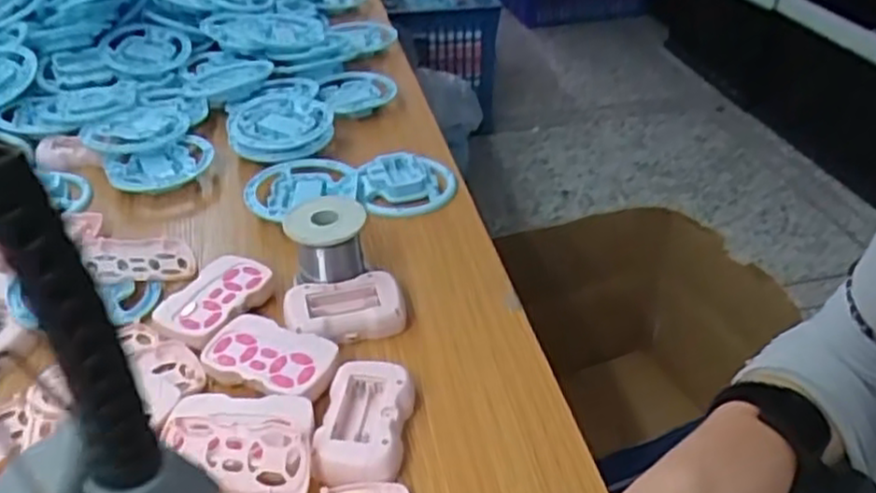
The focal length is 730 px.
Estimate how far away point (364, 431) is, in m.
0.44
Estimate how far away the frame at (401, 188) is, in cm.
69.6
